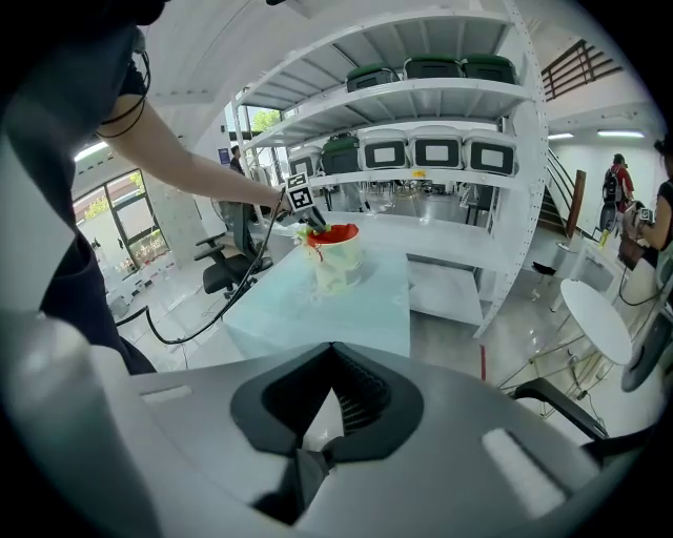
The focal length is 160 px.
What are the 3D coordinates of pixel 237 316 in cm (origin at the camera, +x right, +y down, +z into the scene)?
(-35.9, 18.5, 50.3)

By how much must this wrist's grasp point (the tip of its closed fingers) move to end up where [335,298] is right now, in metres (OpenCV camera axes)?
(0.005, 0.061, 0.430)

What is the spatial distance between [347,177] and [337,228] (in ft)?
1.31

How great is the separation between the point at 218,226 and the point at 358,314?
165.12 inches

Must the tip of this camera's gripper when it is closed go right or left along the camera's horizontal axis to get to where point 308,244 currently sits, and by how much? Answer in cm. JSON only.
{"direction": "left", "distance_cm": 8.6}

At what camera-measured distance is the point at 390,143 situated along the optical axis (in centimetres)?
74.9

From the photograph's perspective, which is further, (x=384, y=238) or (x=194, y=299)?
(x=194, y=299)

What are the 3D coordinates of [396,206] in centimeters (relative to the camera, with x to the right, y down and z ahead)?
(132.3, -130.1, 321.5)

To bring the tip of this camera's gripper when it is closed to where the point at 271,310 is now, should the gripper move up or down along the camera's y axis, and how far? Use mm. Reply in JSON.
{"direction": "down", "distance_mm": 104}

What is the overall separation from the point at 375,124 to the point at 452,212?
2.59 m

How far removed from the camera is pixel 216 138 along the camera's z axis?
2.75 meters

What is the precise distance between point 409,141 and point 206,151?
15.029 ft

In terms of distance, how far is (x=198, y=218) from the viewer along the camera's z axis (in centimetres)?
281.8

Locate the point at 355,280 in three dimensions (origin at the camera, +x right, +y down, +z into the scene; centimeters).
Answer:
(7.2, 5.2, 57.8)

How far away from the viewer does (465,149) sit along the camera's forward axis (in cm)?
56.4

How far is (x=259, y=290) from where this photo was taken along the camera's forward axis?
624 millimetres

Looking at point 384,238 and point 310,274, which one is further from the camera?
point 384,238

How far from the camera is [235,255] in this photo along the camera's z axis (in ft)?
4.94

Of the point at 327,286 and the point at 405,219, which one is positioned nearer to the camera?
the point at 327,286

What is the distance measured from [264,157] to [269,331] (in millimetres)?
5575

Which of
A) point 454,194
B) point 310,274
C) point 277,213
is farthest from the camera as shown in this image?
point 454,194

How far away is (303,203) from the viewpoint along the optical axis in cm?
41.0

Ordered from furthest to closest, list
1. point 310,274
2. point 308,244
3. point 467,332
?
point 467,332 → point 310,274 → point 308,244

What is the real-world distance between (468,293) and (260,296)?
4.606 ft

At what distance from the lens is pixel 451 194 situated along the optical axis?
3.79 meters

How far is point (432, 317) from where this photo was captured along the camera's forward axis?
3.641 ft

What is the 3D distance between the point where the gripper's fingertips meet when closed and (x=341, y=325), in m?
0.35
